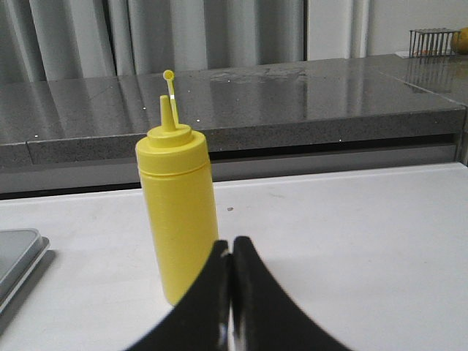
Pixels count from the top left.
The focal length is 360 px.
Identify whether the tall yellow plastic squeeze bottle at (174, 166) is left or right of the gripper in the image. Left.
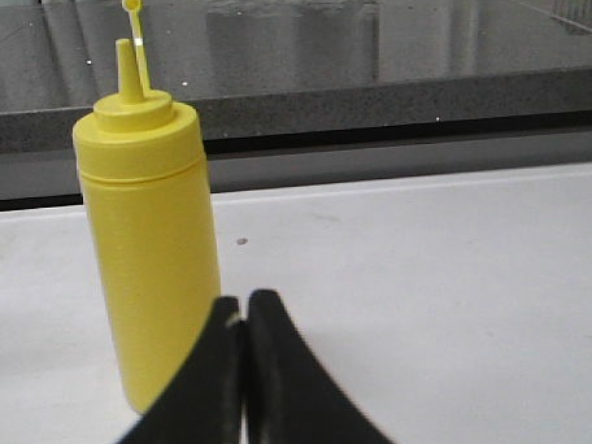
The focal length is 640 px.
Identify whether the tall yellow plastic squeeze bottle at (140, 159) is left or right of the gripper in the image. Left.
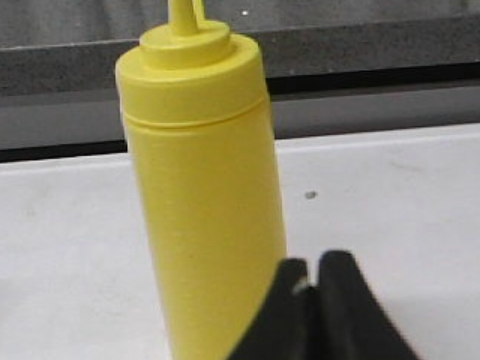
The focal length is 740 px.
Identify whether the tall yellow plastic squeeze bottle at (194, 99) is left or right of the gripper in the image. Left.
